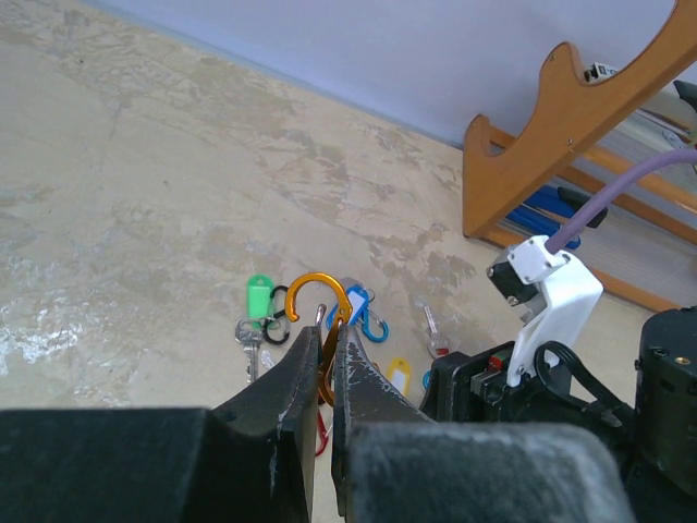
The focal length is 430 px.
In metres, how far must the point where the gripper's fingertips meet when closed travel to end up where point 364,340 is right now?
0.224

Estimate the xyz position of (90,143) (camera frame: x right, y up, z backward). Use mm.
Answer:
(-223, 103, -355)

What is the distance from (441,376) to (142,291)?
0.741ft

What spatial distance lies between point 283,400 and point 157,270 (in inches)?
11.12

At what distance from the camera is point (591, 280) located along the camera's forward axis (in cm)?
22.8

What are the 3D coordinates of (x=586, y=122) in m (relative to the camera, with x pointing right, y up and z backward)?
(0.192, 0.118, -0.346)

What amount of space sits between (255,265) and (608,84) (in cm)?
32.4

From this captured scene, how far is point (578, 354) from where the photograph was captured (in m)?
0.465

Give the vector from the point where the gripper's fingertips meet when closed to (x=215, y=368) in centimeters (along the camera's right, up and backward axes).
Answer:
(-9.4, -5.1, -16.1)

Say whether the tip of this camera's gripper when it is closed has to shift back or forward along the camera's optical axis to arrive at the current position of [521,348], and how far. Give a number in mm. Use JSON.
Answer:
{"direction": "forward", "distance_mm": 77}

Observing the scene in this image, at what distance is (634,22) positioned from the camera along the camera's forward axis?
43.9 cm

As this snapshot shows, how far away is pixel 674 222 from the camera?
2.118 ft

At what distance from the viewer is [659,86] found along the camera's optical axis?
29.8 cm

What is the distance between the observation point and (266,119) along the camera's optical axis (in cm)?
44.7

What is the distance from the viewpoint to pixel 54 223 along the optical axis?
0.312 metres

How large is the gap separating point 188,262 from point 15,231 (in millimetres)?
118

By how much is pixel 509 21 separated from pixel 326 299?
1.174 ft

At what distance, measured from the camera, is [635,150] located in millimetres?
407

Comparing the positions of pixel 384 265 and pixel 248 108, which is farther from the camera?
pixel 248 108

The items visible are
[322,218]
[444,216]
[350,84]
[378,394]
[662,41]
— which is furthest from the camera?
[350,84]

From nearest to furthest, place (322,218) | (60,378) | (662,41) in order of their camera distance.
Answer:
(60,378), (662,41), (322,218)

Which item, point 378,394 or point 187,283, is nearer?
point 378,394

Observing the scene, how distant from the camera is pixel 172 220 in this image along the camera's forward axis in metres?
0.351

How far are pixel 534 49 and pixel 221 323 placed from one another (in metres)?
0.447

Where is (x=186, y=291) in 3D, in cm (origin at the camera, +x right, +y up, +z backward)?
(-13.0, -2.0, -32.8)

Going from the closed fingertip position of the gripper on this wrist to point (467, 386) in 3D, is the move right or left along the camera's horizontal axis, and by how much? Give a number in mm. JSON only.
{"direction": "right", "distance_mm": 71}

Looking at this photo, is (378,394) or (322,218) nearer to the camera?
(378,394)
